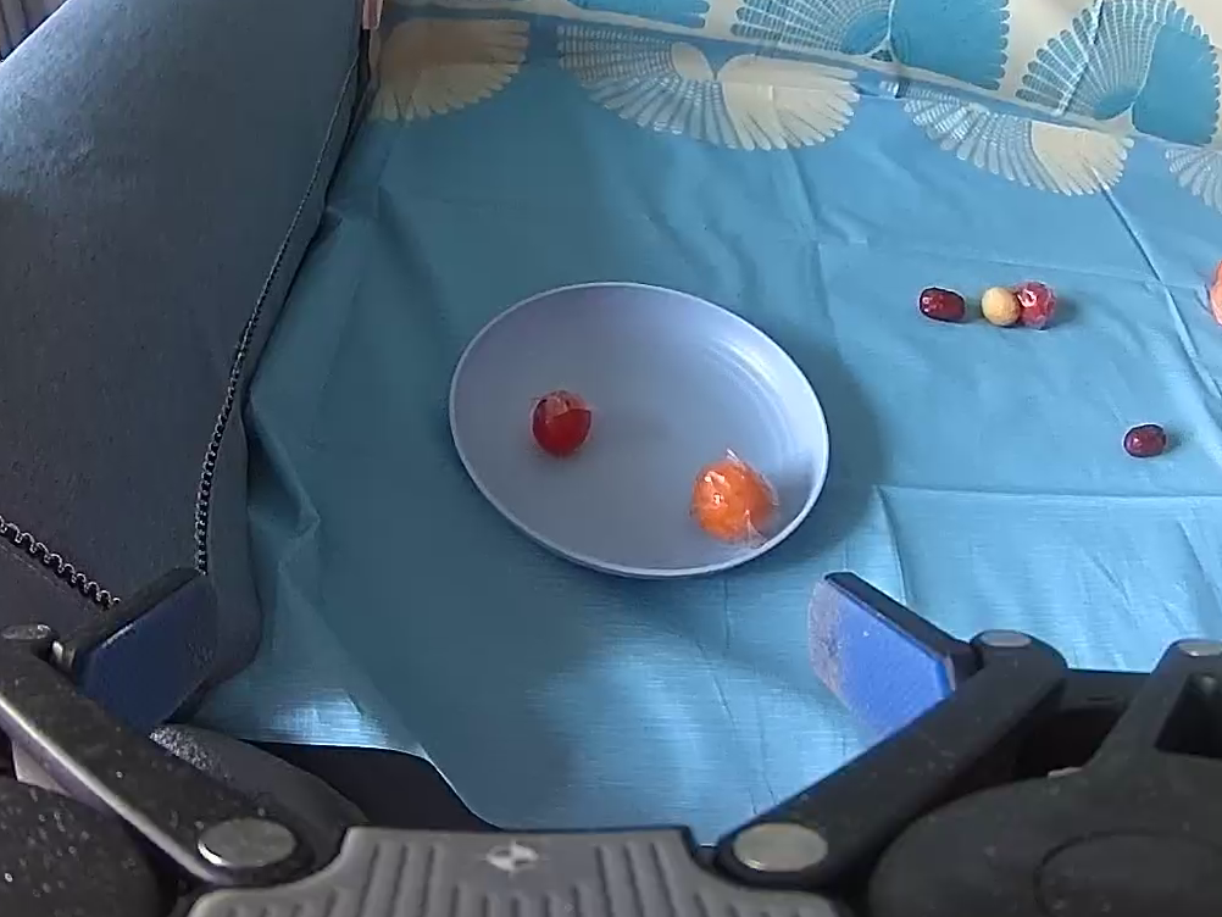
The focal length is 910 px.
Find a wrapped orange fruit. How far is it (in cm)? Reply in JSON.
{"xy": [732, 499], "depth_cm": 41.8}
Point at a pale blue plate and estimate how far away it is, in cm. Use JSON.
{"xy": [668, 353], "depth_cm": 51.8}
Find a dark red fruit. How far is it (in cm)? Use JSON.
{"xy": [939, 304], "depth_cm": 56.3}
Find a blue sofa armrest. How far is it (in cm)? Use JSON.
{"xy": [144, 231], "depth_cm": 37.9}
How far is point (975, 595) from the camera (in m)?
0.416
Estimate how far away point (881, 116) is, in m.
0.738
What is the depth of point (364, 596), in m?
0.396
